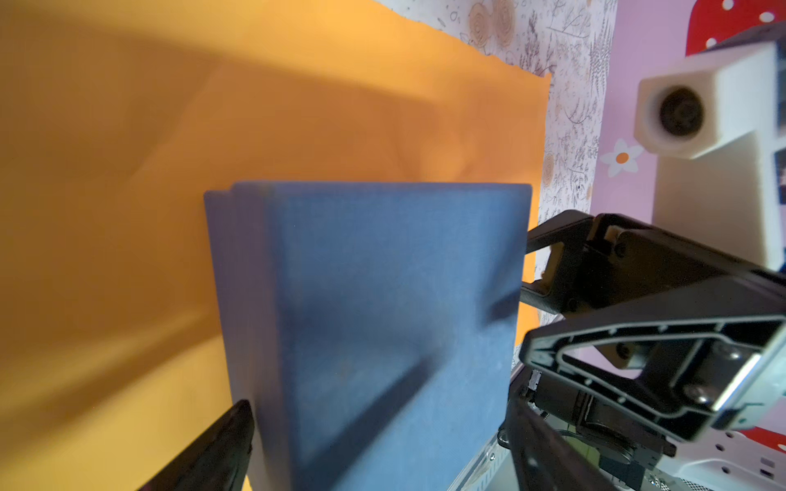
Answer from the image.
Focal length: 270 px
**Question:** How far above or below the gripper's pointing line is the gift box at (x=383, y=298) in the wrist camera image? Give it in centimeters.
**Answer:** Offset is 4.1 centimetres up.

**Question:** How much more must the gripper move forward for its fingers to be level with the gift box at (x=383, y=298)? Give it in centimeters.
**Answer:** Still 0.7 centimetres.

